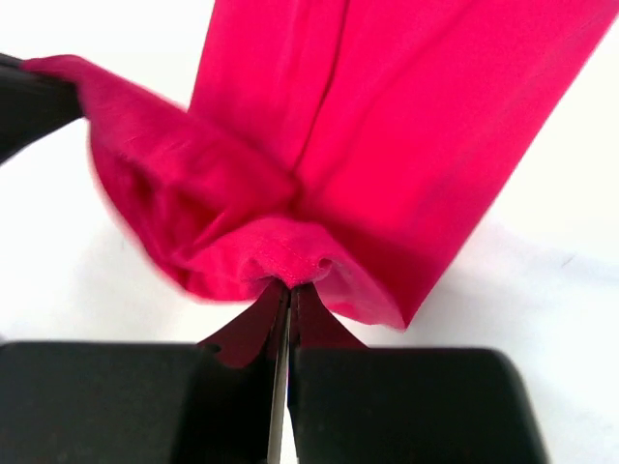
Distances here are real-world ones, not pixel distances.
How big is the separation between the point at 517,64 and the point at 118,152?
7.69 inches

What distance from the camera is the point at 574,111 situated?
18.6 cm

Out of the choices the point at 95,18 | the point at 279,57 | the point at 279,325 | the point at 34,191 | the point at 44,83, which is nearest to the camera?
the point at 279,325

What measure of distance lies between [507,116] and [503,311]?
4.29 inches

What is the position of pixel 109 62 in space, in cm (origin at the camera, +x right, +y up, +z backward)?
(-16.6, 14.6, -31.2)

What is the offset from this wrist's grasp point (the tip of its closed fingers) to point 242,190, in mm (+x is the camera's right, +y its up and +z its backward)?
(-25, 38, -25)

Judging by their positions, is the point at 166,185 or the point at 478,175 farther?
the point at 478,175

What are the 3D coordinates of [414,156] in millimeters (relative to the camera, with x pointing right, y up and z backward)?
(60, 47, -218)

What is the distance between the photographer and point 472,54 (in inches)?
7.83

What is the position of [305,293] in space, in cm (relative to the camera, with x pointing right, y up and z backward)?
(-0.1, -1.7, -11.5)

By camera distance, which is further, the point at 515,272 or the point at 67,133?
the point at 67,133

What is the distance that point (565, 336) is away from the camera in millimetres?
206

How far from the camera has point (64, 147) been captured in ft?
1.164

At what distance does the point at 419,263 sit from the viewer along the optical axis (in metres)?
0.229

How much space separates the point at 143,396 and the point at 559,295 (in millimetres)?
230

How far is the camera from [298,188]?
0.248 metres

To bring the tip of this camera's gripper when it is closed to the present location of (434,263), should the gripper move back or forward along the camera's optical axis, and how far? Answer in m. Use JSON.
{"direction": "forward", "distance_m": 0.077}

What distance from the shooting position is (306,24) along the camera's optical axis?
0.759 ft

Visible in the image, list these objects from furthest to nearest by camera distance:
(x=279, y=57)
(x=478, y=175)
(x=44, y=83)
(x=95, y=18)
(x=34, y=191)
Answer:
(x=34, y=191) > (x=95, y=18) > (x=279, y=57) > (x=478, y=175) > (x=44, y=83)

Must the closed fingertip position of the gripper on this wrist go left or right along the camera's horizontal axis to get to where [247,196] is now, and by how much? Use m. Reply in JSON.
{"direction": "left", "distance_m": 0.022}

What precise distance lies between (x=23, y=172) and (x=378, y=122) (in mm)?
377

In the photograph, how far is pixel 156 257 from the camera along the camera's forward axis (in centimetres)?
16.2

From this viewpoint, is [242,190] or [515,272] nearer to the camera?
[242,190]

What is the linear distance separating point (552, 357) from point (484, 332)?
1.47 inches

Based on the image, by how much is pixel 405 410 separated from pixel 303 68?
24.1 cm

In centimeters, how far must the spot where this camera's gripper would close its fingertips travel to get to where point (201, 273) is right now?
3.8

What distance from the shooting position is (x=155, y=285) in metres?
0.336
